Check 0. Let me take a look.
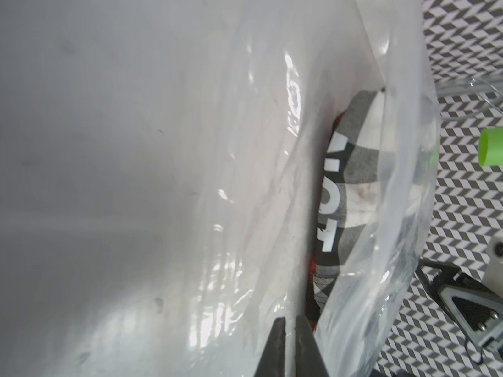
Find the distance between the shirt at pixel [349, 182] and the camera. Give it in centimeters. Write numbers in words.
Seventeen centimetres.
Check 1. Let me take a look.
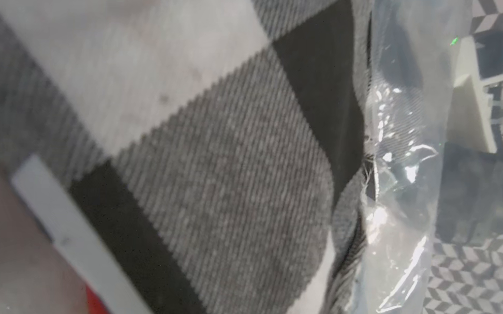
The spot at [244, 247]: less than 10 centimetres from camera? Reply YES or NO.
YES.
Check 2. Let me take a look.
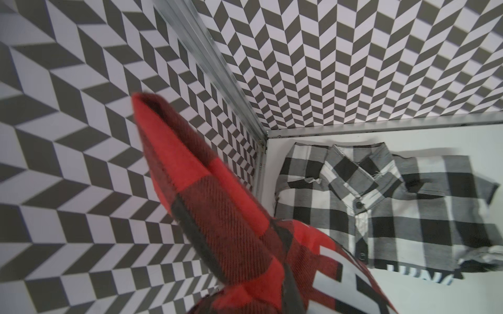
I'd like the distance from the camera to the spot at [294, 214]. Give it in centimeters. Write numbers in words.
Thirty-six centimetres.
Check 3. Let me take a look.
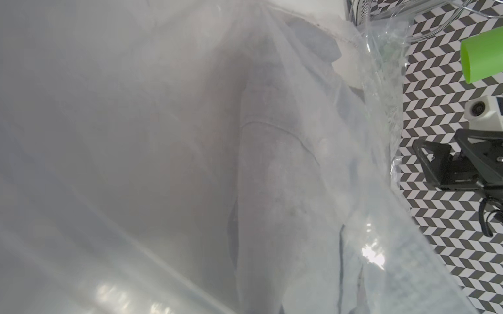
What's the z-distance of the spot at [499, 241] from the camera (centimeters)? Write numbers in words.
Fifty-five centimetres.
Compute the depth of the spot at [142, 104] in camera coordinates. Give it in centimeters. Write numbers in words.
Eleven centimetres.
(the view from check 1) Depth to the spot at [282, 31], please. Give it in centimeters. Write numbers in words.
Eight centimetres.
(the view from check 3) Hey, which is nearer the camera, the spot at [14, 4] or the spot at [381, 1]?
The spot at [14, 4].
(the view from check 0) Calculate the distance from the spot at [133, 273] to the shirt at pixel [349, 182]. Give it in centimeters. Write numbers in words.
Sixteen centimetres.
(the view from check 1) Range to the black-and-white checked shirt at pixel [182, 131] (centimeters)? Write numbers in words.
Six centimetres.
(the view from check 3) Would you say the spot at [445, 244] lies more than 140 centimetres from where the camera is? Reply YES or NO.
NO.
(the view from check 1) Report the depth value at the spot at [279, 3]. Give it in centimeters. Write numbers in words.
Seven centimetres.
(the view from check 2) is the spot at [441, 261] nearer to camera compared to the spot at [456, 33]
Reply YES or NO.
NO.
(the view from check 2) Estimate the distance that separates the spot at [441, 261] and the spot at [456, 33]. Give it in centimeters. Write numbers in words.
Thirty-two centimetres.
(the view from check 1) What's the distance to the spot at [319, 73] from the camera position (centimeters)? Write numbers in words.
Eight centimetres.
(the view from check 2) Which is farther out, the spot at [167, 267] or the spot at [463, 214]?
The spot at [463, 214].
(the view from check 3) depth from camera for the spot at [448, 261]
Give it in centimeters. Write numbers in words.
Sixty-one centimetres.
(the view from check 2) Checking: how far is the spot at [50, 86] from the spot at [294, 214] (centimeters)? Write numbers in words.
Thirty-six centimetres.
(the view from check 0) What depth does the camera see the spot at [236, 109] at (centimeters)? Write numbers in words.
Eleven centimetres.
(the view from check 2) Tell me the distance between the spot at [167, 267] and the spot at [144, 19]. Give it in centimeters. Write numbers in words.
Thirty centimetres.
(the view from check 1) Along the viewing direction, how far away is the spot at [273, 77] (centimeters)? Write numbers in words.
Seven centimetres.
